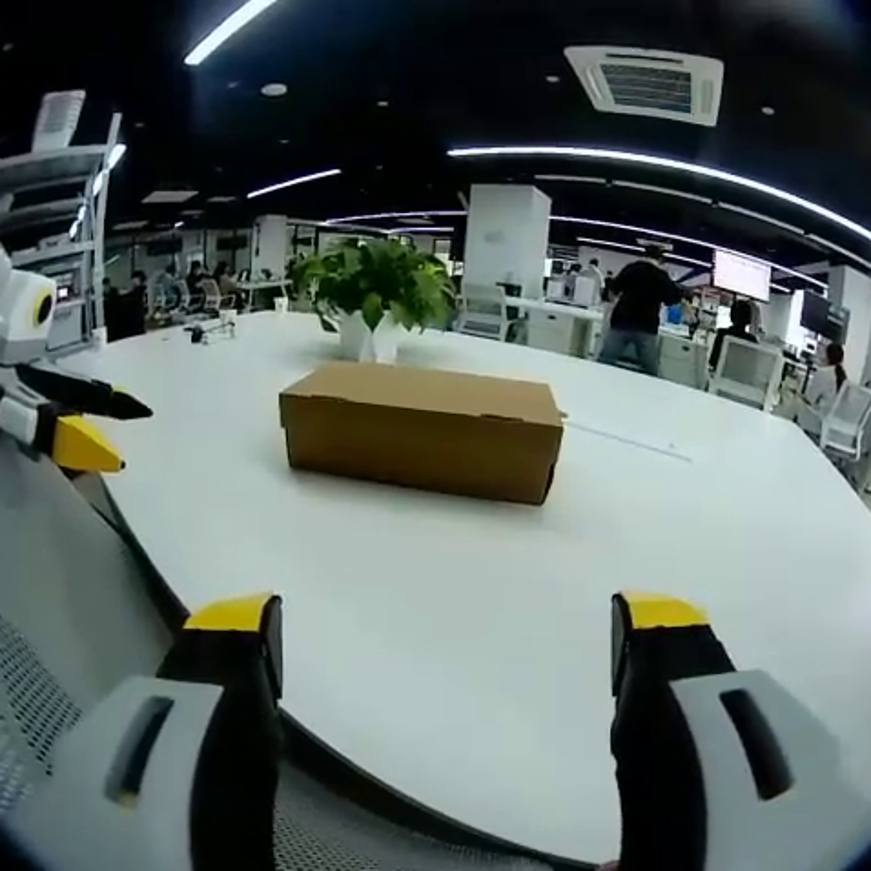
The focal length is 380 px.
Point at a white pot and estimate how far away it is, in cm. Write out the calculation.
Pixel: (363, 345)
Opposite edges: (339, 336), (399, 339)
Size in pixels = √((399 - 339)² + (339 - 336)²) = 60 px
Actual size ≈ 14.5 cm
Distance from the camera = focal length × actual size / size in pixels = 380 × 14.5 / 60 = 91.8 cm
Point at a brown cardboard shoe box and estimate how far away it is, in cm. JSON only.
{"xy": [472, 436], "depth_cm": 37.3}
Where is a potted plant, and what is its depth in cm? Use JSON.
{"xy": [376, 290], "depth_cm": 76.8}
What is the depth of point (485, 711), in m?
0.182
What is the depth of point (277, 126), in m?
3.019
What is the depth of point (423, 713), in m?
0.179
